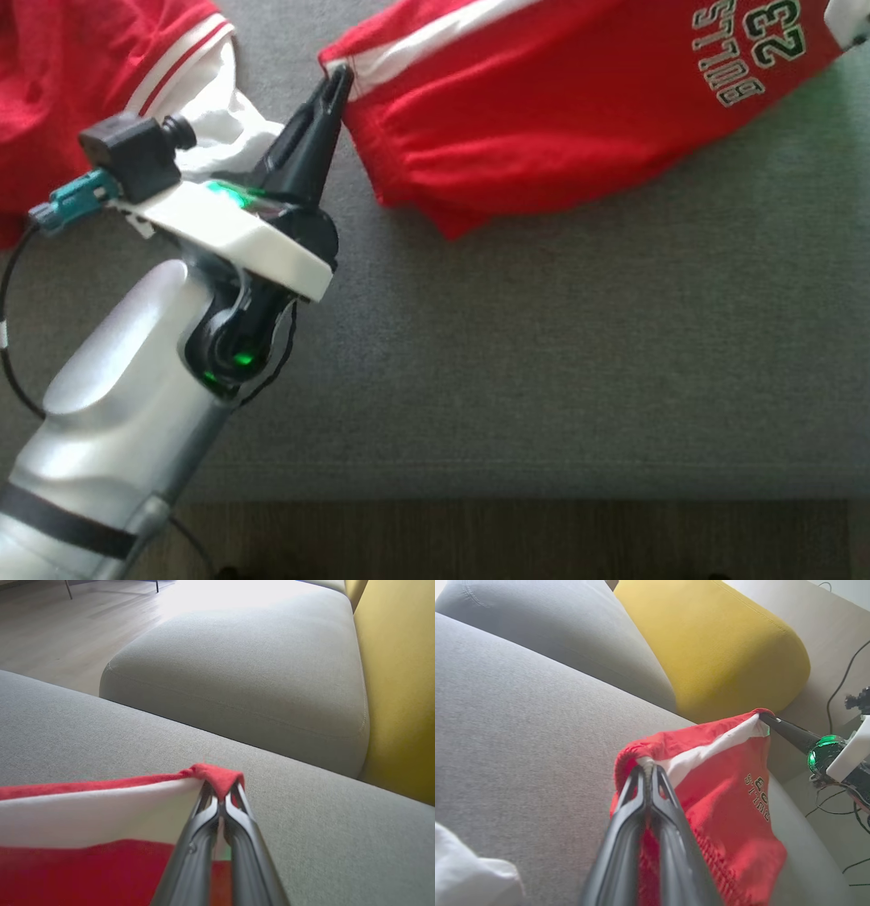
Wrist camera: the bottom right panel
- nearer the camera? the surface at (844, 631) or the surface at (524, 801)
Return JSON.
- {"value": "surface at (524, 801)"}
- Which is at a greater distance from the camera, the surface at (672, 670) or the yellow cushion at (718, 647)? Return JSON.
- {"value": "surface at (672, 670)"}
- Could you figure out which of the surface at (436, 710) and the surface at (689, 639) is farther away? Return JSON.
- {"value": "surface at (689, 639)"}
